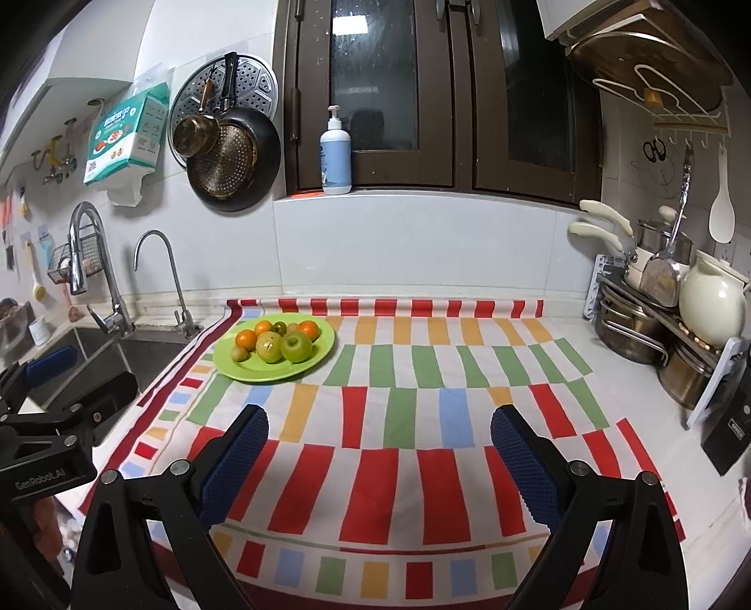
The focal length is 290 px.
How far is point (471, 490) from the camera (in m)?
0.252
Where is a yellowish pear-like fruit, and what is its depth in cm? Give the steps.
Pixel: (269, 347)
Edge pixels: (268, 331), (269, 363)
Size in pixels = sqrt((269 - 268)^2 + (363 - 331)^2) = 32 px
True size: about 5.0 cm
Distance = focal length * true size / size in pixels = 290 * 5.0 / 32 = 45.3 cm
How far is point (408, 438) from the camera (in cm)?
32.2
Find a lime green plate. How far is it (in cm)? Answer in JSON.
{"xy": [324, 350], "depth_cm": 46.3}
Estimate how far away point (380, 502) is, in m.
0.245
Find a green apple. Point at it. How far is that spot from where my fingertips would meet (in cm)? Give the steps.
Where the fingertips would meet: at (382, 402), depth: about 12.9 cm
Green apple: at (297, 347), depth: about 42.3 cm
Ahead = object depth - fingertip depth = 42.3 - 12.9 = 29.4 cm
Right of the fingertips: about -12.6 cm
Down from the fingertips: about 0.1 cm
Distance = sqrt(ahead^2 + right^2 + down^2) = sqrt(29.4^2 + (-12.6)^2 + 0.1^2) = 32.0 cm
